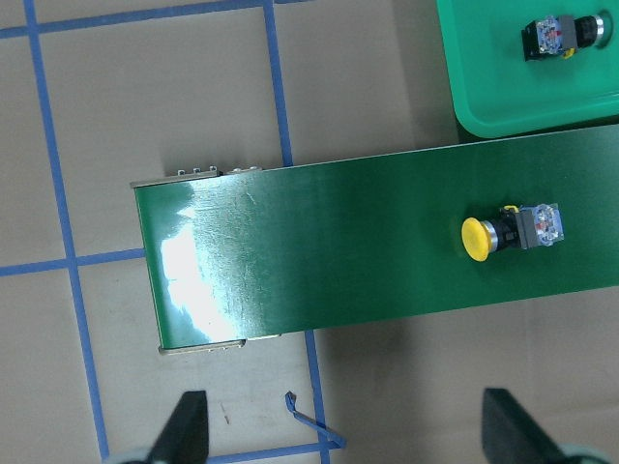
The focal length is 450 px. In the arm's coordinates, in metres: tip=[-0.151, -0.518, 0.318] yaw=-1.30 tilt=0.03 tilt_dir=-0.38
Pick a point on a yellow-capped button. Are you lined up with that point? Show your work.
Yellow-capped button: pixel (476, 236)
Going straight down, the gripper lands at: (320, 276)
Offset right in the image ≈ 0.134 m
Offset up in the image ≈ 0.037 m
Image right, in the arm's axes = (cos(yaw), sin(yaw)) = (cos(-1.30), sin(-1.30)) = (0.267, -0.964)
Image up, in the arm's axes = (-sin(yaw), cos(yaw)) = (0.964, 0.267)
Move = offset right × image right + offset up × image up = 0.134 × (0.267, -0.964) + 0.037 × (0.964, 0.267) = (0.071, -0.119) m
Goal = tip + move = (-0.151, -0.518) + (0.071, -0.119) = (-0.080, -0.637) m
Length of the move = √(0.071² + (-0.119)²) = 0.139 m
Lined up (within 0.02 m)? 0.139 ≥ 0.02, so no
